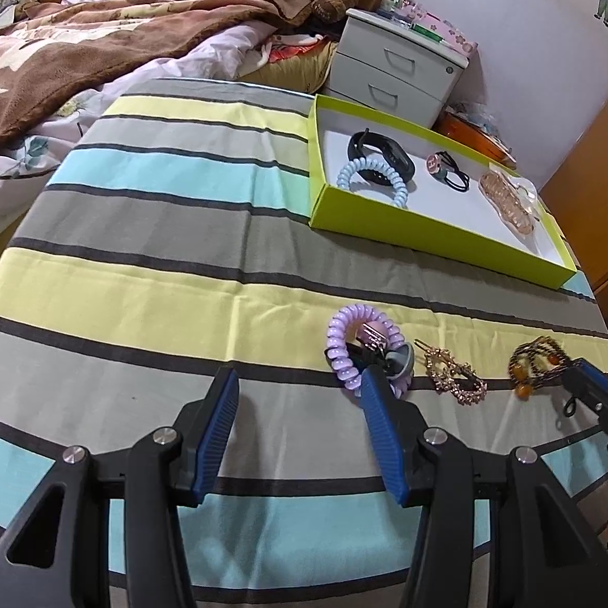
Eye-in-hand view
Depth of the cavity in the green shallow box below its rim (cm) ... 3.1
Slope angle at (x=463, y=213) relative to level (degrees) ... 1
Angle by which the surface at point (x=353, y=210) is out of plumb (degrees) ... 2
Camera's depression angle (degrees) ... 56
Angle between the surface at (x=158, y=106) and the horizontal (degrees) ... 0
